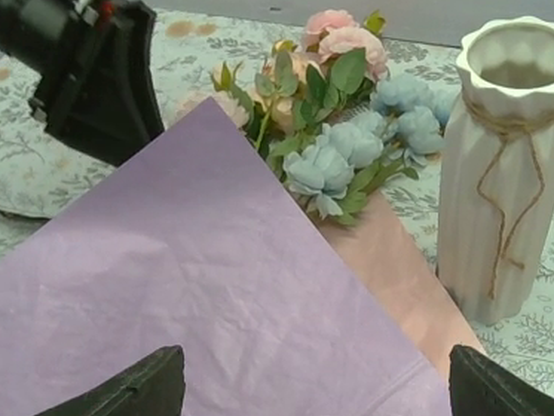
If horizontal pixel positions are counted from the image's left edge, is the vase's value smaller or larger than the gripper's? -> larger
With the picture turned half a revolution, where would the vase lie relative to the gripper, left or right? -> left
